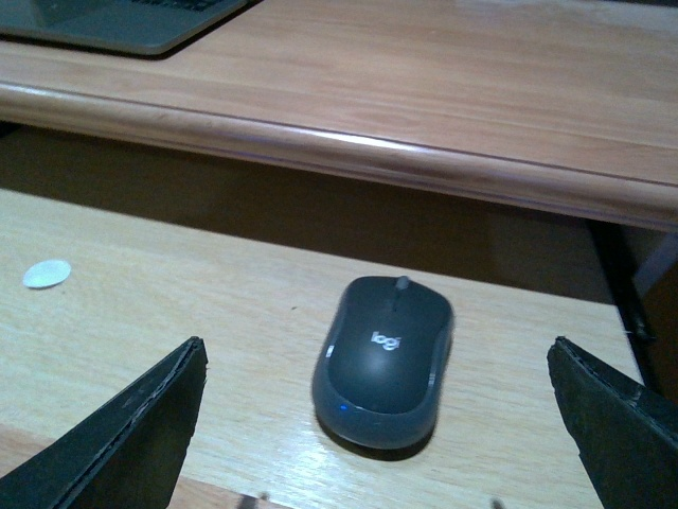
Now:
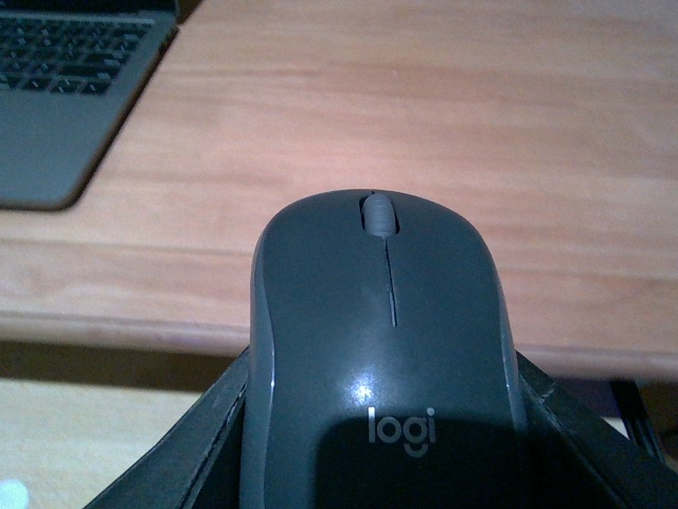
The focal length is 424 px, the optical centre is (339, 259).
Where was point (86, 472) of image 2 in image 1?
[119, 265]
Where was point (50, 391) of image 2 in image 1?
[104, 216]
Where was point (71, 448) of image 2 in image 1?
[111, 249]
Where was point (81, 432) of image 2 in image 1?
[121, 242]
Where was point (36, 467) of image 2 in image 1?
[82, 256]
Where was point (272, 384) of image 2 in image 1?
moved
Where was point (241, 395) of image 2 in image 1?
on the gripper
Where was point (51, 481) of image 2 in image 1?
[91, 266]
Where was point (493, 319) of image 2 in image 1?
on the gripper
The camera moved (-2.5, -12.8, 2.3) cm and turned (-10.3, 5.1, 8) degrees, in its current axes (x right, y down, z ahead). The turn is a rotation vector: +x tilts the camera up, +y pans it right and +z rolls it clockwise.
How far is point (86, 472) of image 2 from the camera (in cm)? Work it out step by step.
Match in image 1: (119, 265)
Lens distortion: small
Corrected for the turn = (119, 265) rotated by (10.3, -5.1, -8) degrees = (65, 222)
Parallax in y = 222 − 472 = -250 px
Pixels from centre = 222 − 259 = -37 px
Depth = (focal length × move down − pixels from centre × move ahead) / parallax = (424 × (-12.8) − (-37) × 2.3) / (-250) = (-5427.2 − (-85.1)) / (-250) = -5342.1 / (-250) = 21.4 cm
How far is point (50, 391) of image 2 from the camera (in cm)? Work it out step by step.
Match in image 1: (104, 216)
Lens distortion: small
Corrected for the turn = (104, 216) rotated by (10.3, -5.1, -8) degrees = (34, 172)
Parallax in y = 172 − 391 = -219 px
Pixels from centre = 172 − 259 = -87 px
Depth = (focal length × move down − pixels from centre × move ahead) / parallax = (424 × (-12.8) − (-87) × 2.3) / (-219) = (-5427.2 − (-200.1)) / (-219) = -5227.1 / (-219) = 23.9 cm
